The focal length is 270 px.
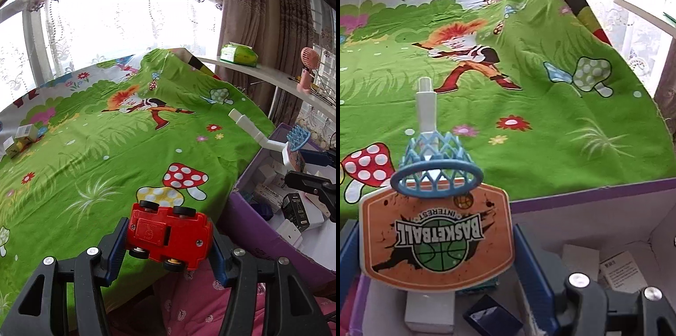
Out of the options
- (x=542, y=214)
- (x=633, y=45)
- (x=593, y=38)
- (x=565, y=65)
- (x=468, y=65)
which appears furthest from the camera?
(x=633, y=45)

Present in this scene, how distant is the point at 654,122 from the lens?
28.3cm

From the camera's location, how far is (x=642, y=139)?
0.905 feet

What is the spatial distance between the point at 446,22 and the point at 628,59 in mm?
629

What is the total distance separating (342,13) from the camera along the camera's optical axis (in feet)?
1.612

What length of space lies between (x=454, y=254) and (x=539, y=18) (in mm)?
400

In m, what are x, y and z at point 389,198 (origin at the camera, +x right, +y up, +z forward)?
(-0.049, -0.013, 0.106)

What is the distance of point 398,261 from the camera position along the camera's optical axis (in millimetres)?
98

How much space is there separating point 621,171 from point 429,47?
38.1 centimetres

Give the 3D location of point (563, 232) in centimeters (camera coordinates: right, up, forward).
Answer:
(5.2, -5.8, 24.0)

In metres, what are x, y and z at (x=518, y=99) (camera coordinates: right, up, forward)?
(0.014, 0.080, 0.317)

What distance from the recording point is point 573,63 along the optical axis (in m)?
0.350

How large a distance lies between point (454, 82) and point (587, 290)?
316mm

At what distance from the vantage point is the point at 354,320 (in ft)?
0.401

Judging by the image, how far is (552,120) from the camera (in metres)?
0.294

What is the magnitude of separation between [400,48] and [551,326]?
493mm

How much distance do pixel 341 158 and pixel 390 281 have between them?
18.3 centimetres

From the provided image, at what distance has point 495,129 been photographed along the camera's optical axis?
27.5cm

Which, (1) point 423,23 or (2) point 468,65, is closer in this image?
(2) point 468,65

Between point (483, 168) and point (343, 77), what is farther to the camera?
point (343, 77)

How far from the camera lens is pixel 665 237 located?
28.5 centimetres

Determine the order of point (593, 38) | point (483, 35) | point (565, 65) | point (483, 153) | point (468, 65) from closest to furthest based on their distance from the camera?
1. point (483, 153)
2. point (593, 38)
3. point (565, 65)
4. point (468, 65)
5. point (483, 35)

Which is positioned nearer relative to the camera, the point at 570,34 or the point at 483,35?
the point at 570,34
